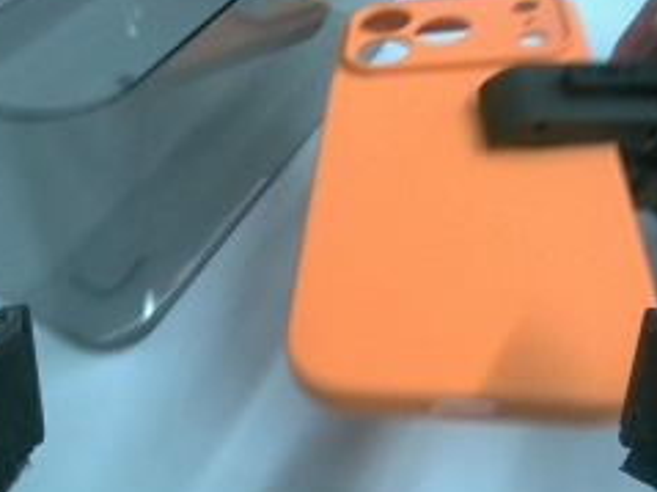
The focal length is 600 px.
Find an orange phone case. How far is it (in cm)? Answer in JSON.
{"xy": [474, 287], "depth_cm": 12.2}
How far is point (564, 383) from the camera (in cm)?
11.0
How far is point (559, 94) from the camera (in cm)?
13.9
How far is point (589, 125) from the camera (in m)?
0.137
